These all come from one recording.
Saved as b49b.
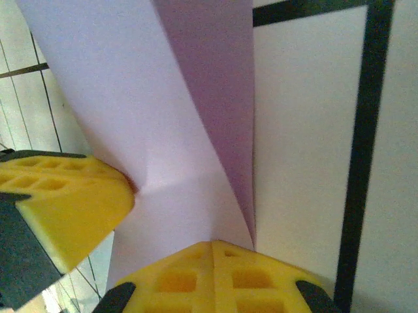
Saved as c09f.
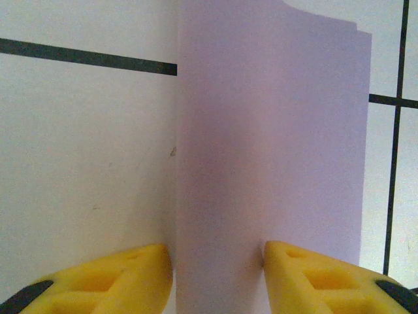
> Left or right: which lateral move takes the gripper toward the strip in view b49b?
Right
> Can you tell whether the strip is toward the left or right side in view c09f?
Left
